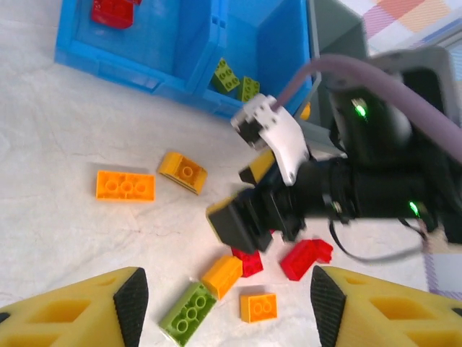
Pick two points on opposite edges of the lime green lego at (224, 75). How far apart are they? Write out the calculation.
Real size ≈ 3.7 cm
Edge pixels: (213, 84), (232, 70)
Apparent size = √((232 - 213)² + (84 - 70)²) = 24 px
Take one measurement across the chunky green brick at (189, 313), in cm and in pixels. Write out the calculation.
Real size ≈ 3.7 cm
Edge pixels: (176, 303), (201, 323)
Apparent size = √((201 - 176)² + (323 - 303)²) = 32 px
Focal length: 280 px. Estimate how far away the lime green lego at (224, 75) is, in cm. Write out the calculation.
Distance = focal length · real size / apparent size = 280 · 3.7 / 24 = 43.2 cm
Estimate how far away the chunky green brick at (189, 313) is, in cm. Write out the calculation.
Distance = focal length · real size / apparent size = 280 · 3.7 / 32 = 32.4 cm
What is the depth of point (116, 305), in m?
0.07
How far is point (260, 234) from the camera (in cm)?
25.6
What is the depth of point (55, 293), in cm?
7.1
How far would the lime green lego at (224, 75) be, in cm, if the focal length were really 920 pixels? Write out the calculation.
Distance = focal length · real size / apparent size = 920 · 3.7 / 24 = 141.8 cm
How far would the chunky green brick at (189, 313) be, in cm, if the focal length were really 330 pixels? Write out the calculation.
Distance = focal length · real size / apparent size = 330 · 3.7 / 32 = 38.2 cm
